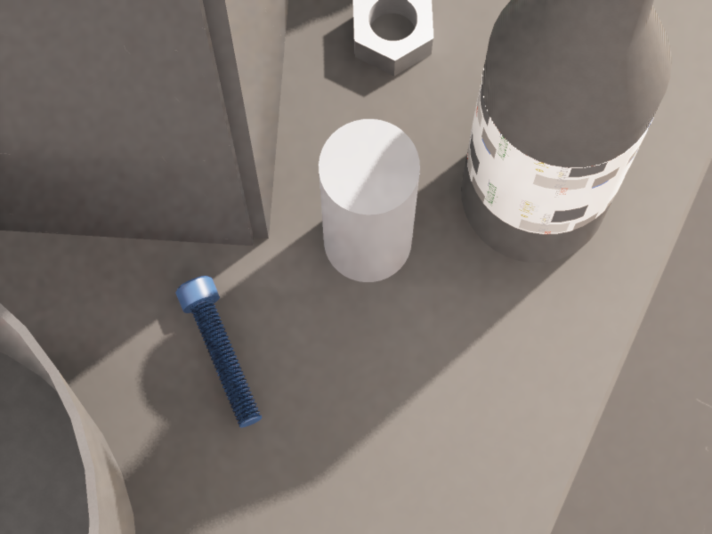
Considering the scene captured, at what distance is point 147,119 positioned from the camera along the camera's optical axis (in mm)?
516

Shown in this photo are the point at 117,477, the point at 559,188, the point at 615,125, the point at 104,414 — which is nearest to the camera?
the point at 615,125

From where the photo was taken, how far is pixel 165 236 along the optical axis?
0.643 m

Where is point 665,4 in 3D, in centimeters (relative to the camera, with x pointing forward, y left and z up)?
(67.7, -13.1, 11.1)

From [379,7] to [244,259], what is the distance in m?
0.120

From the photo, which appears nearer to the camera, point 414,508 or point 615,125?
point 615,125

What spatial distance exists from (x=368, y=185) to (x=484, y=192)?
0.059 m

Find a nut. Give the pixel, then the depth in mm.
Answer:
[392, 51], 653 mm

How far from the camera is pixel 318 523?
61.7 cm

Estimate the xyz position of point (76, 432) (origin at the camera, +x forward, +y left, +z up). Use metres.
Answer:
(0.511, 0.089, -0.053)

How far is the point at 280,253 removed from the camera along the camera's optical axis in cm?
64.7

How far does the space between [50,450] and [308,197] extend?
0.474ft

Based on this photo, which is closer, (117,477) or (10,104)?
(10,104)

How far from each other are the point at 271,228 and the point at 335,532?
125 millimetres

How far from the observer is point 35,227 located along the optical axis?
2.108ft

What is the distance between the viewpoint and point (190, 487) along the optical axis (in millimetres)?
621

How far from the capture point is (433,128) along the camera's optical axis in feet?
2.171

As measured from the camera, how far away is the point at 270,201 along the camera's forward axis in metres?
0.644

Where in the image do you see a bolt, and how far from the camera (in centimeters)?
[219,346], 62.4 centimeters
